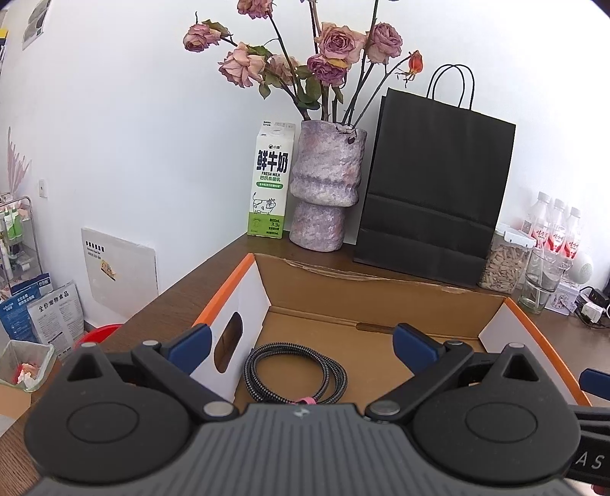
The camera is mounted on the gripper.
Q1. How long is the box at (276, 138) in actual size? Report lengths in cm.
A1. 23.3

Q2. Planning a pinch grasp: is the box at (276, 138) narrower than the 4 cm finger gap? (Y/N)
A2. N

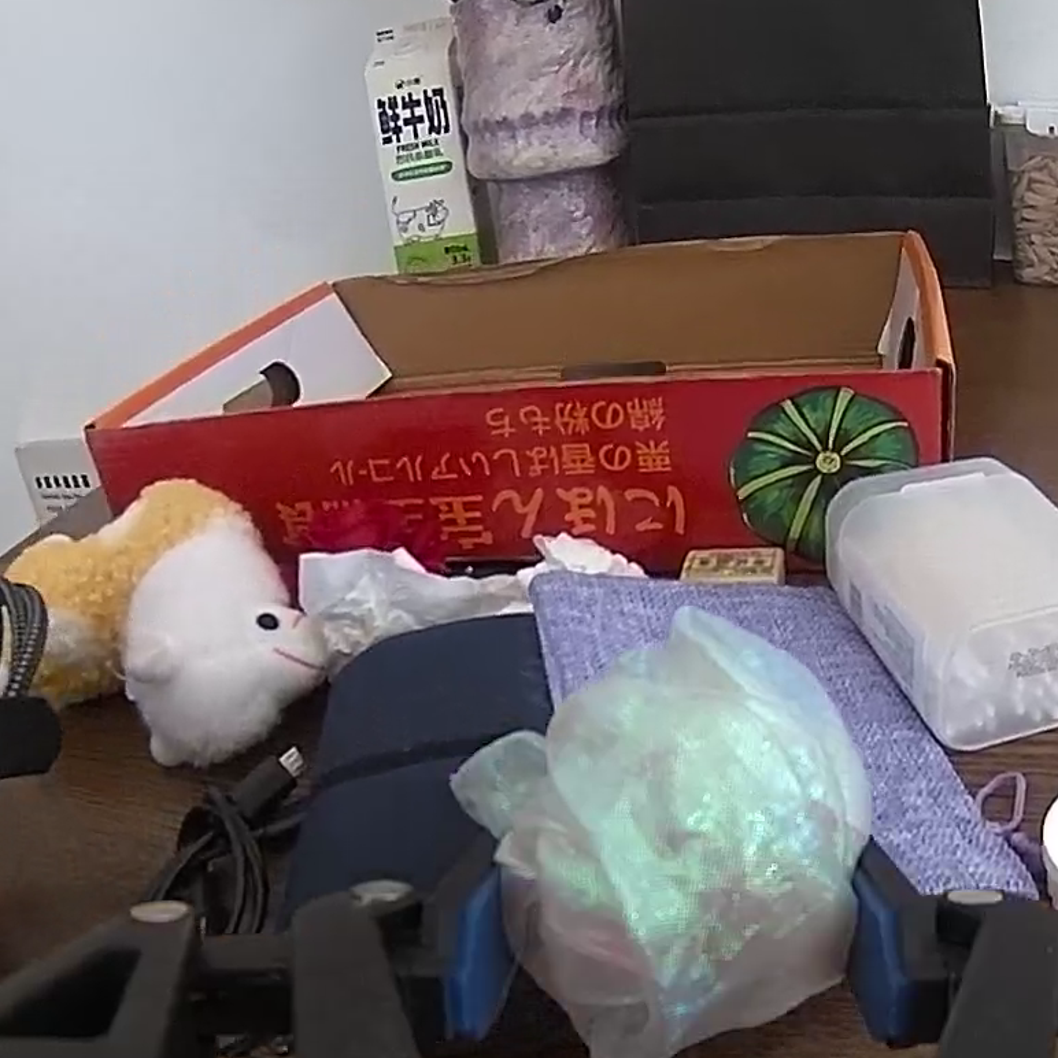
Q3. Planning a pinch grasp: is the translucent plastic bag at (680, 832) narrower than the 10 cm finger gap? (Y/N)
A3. Y

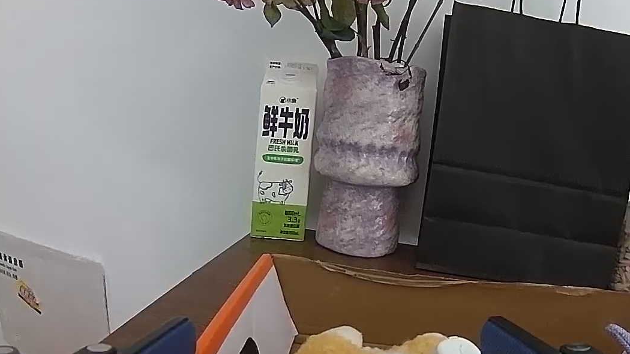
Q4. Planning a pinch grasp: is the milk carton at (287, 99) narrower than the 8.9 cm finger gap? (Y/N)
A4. Y

